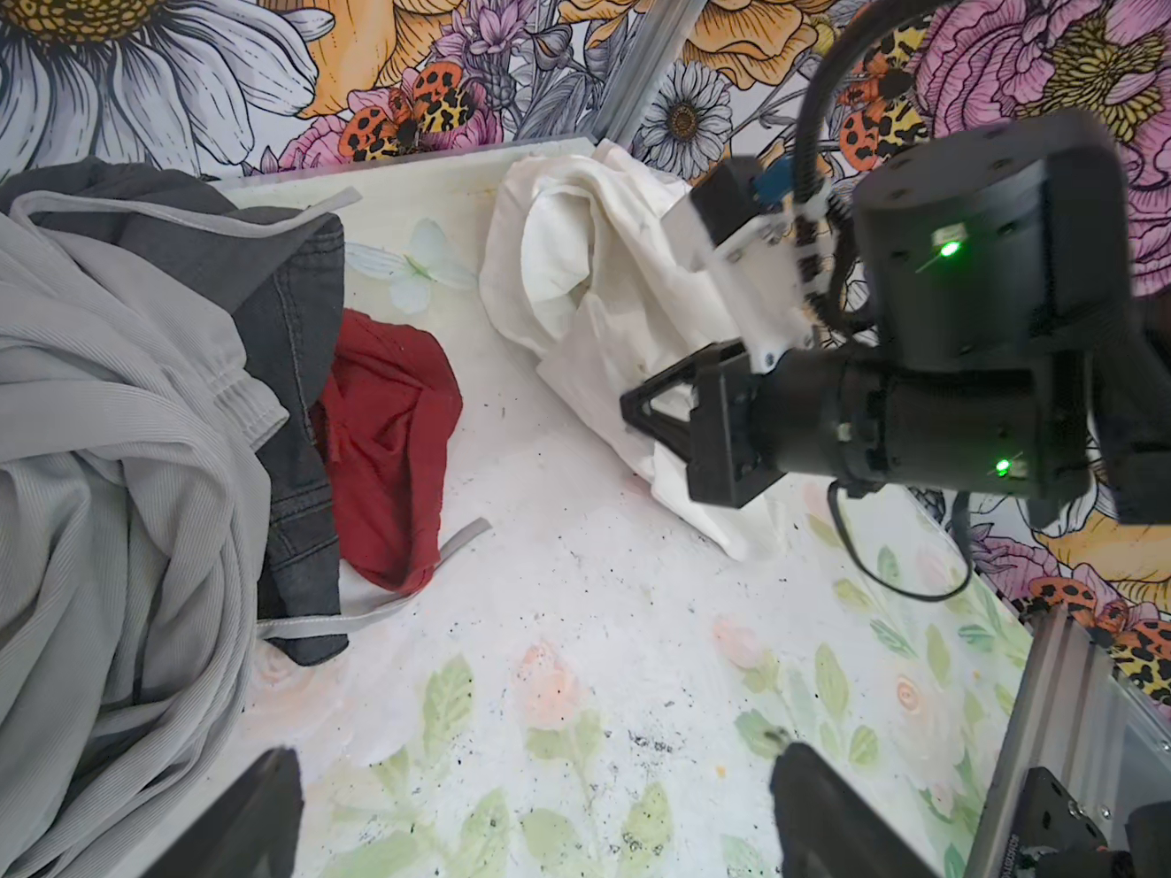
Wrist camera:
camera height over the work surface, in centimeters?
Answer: It's 35.2 cm up.
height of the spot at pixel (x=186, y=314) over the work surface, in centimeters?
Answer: It's 9.8 cm up.
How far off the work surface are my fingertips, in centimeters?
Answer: The drop is 25.3 cm.
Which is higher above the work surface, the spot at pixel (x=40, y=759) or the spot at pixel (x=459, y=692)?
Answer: The spot at pixel (x=40, y=759) is higher.
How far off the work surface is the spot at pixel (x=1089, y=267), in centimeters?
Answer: It's 30.5 cm up.
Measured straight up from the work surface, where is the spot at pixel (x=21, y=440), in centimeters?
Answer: It's 15.0 cm up.
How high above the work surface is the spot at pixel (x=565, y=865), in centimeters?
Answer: Its height is 0.0 cm.
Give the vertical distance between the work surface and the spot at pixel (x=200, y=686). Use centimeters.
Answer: It's 8.5 cm up.
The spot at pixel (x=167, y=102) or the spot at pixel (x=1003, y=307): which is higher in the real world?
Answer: The spot at pixel (x=1003, y=307) is higher.
